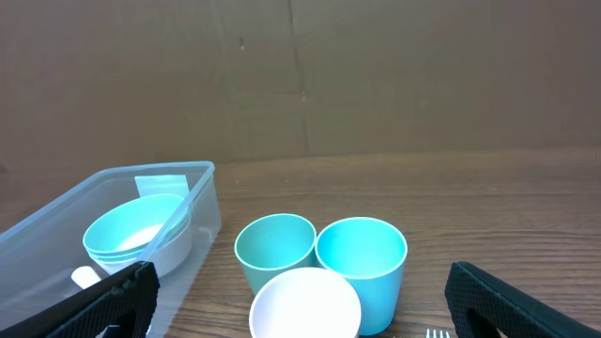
If objects were handed over in order from the top of the image to the bottom, which of the teal cup at [362, 248] or the white cup at [305, 304] would be handed over last?
(A) the white cup (B) the teal cup
(A)
If you had to nudge the teal cup at [362, 248] out of the gripper's reach, which direction, right or left, in the camera frame would you nudge it?
(A) right (B) left
(A)
